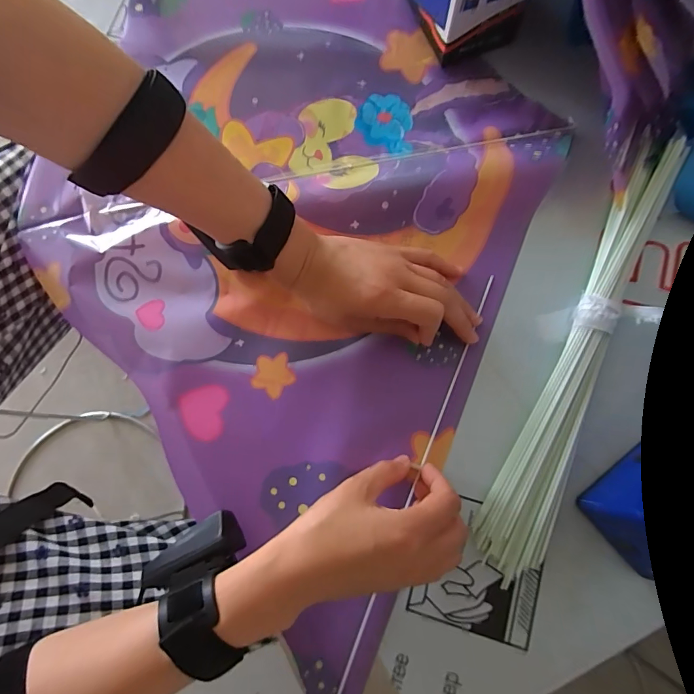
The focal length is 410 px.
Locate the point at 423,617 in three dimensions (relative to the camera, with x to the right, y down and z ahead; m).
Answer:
(0.057, 0.204, 0.302)

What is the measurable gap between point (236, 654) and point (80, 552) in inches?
6.64

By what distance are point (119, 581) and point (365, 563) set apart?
0.205 meters

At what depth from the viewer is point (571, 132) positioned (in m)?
0.395

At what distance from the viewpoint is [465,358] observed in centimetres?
35.0

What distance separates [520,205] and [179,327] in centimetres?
31.4

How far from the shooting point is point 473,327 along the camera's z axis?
347 mm

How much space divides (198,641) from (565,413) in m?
0.298

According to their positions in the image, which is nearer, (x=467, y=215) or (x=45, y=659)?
(x=45, y=659)

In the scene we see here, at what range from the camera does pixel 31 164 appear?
1.338ft

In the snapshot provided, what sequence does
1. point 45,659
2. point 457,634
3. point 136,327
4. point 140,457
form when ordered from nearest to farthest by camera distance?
point 45,659 < point 457,634 < point 136,327 < point 140,457

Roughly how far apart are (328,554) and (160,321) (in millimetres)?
241

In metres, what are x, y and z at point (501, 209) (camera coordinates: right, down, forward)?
(0.133, -0.118, 0.373)

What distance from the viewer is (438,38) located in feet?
1.308

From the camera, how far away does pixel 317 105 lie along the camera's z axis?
0.409m

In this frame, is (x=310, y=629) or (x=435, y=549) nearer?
(x=435, y=549)

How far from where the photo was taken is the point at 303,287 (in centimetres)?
32.4

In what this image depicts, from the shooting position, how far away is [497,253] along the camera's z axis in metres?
0.369

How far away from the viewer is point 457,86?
41.4cm

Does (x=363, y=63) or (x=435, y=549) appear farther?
(x=363, y=63)

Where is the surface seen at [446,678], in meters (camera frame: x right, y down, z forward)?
(0.072, 0.243, 0.293)

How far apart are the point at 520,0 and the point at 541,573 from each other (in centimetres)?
47.9

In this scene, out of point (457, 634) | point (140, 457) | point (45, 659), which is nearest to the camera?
point (45, 659)
